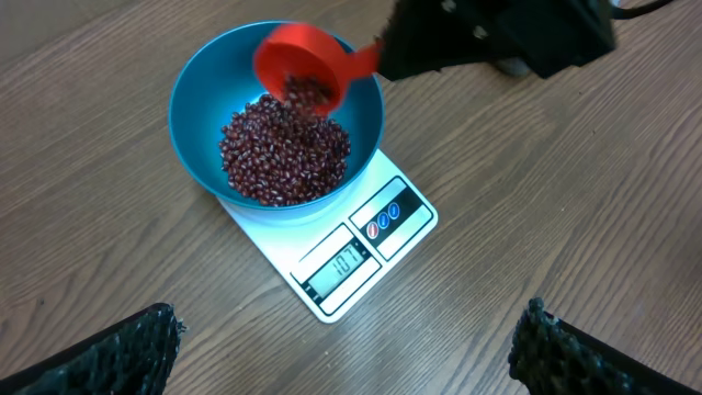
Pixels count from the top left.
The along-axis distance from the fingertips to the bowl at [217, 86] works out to 256 mm.
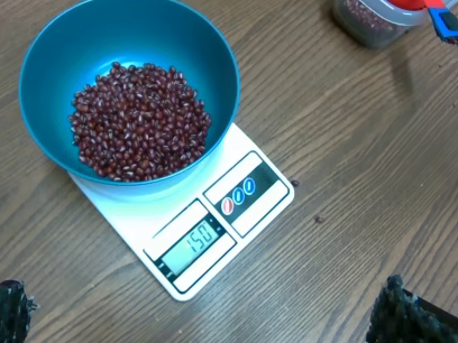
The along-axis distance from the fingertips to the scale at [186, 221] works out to 206 mm.
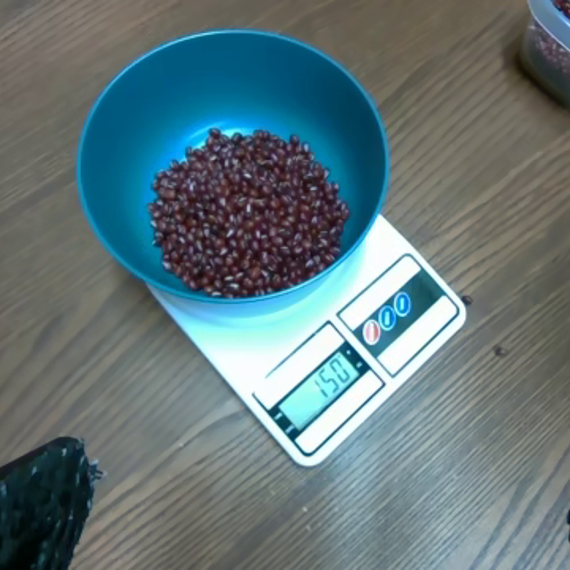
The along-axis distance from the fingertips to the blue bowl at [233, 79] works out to 280 mm.
